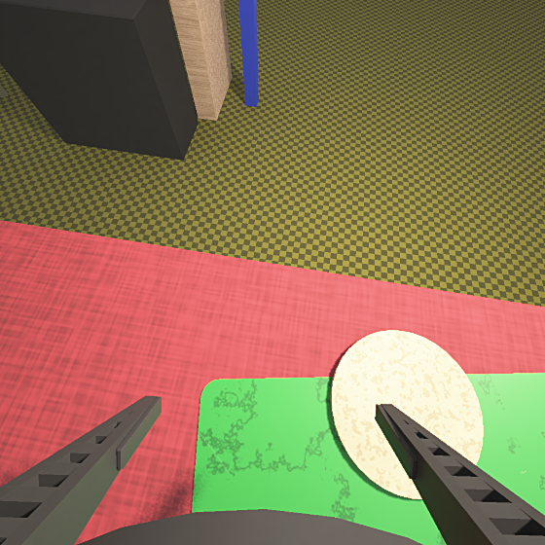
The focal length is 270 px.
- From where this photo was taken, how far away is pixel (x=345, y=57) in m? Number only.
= 1.64
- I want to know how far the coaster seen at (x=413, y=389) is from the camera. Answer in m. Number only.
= 0.18
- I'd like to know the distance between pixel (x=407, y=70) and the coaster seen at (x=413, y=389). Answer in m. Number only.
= 2.06
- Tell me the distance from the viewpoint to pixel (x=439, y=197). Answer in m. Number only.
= 1.23
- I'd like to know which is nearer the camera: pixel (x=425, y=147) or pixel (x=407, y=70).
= pixel (x=425, y=147)
